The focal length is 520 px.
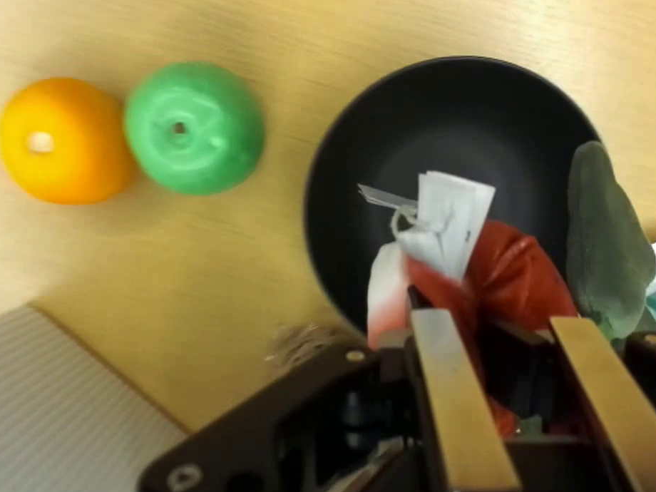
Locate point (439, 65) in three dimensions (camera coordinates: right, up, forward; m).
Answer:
(0.058, 0.094, 0.270)

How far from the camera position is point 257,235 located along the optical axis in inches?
14.25

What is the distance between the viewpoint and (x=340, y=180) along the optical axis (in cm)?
32.1

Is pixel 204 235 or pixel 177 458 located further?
pixel 204 235

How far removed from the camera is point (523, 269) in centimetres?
15.1

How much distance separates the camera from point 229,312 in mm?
376

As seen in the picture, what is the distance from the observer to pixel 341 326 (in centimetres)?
37.1

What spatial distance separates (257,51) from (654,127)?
0.257 m

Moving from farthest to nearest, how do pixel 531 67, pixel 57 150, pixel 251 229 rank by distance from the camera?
1. pixel 251 229
2. pixel 531 67
3. pixel 57 150

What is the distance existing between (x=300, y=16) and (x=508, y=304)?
0.250m

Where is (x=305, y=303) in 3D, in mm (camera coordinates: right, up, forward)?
(-16, -41, 370)

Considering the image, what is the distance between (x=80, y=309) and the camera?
1.265 ft

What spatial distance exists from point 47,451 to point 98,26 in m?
0.258

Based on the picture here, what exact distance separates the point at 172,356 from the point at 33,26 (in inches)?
9.34

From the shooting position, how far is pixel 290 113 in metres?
0.341

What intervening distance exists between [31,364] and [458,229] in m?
0.308

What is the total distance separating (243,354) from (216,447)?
303mm

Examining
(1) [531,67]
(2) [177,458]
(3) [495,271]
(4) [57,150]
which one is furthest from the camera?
(1) [531,67]

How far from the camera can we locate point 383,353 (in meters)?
0.131

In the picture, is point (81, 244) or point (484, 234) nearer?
point (484, 234)

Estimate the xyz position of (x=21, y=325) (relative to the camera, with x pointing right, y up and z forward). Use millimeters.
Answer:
(-208, -54, 365)

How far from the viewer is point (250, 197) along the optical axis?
0.356 meters
